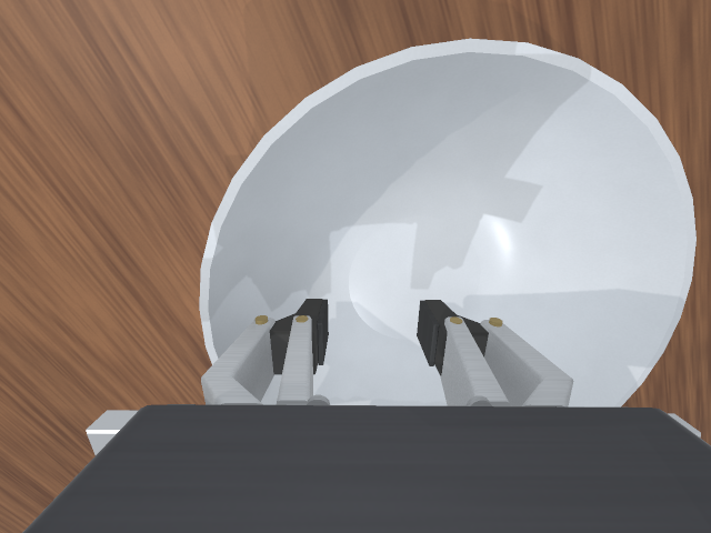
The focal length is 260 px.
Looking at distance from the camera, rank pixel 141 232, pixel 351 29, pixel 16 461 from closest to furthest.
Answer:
pixel 351 29 → pixel 141 232 → pixel 16 461

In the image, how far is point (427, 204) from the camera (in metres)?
0.131

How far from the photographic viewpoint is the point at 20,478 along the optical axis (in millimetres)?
186

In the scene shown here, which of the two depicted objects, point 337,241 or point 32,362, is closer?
point 337,241

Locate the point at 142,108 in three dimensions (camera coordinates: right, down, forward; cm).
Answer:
(-9.6, -7.1, 11.8)

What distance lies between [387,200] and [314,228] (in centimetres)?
3.8

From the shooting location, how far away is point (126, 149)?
4.82 inches

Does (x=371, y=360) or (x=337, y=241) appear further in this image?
(x=371, y=360)

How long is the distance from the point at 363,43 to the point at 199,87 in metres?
0.075

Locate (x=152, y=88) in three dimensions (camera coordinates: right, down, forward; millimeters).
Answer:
(-89, -79, 115)

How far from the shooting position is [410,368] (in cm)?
15.8

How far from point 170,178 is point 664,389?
1.103ft

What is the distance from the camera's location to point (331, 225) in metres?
0.128

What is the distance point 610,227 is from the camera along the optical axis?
0.353 ft

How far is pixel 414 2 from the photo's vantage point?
10.9cm

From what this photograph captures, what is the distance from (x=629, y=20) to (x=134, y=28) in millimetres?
211

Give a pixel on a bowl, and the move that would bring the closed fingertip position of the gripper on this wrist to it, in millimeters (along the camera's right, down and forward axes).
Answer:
(460,221), offset (46, -48, 9)

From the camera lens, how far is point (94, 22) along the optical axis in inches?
4.23
